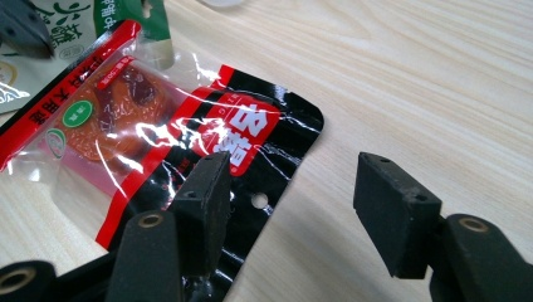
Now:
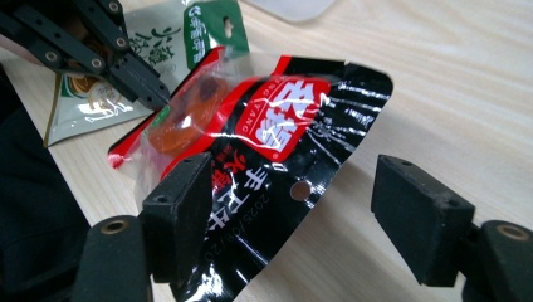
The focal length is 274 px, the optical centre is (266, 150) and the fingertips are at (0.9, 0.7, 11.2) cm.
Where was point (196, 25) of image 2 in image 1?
[109, 2]
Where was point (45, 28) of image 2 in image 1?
out of view
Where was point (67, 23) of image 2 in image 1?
out of view
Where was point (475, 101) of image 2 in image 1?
[382, 93]
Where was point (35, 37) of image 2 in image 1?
out of view
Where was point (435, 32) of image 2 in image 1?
[350, 26]
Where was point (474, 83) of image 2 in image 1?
[381, 76]
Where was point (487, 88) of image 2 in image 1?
[391, 81]
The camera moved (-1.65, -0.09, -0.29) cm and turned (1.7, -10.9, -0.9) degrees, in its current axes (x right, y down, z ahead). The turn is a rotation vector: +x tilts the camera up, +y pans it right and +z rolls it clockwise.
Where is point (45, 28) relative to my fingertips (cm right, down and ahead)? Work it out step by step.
In image 1: out of view, so can't triangulate
Depth ≈ 15.7 cm
Right of the camera = (x - centre x) * depth / focal length = (45 - 266) * 15.7 / 274 = -12.7 cm
Down from the camera = (y - centre y) * depth / focal length = (28 - 150) * 15.7 / 274 = -7.0 cm
Offset = (right, down, depth) - fingertips = (-12.7, -7.0, 15.7) - (0.9, 0.7, 11.2) = (-13.6, -7.7, 4.5) cm
Between the fingers? no
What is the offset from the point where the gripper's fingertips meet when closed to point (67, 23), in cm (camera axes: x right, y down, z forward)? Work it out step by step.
In image 1: out of view, so can't triangulate
Depth ≈ 17.7 cm
Right of the camera ≈ -13.0 cm
Down from the camera ≈ -8.3 cm
Offset = (right, down, depth) - fingertips = (-13.0, -8.3, 17.7) - (0.9, 0.7, 11.2) = (-13.9, -9.0, 6.5) cm
Between the fingers? no
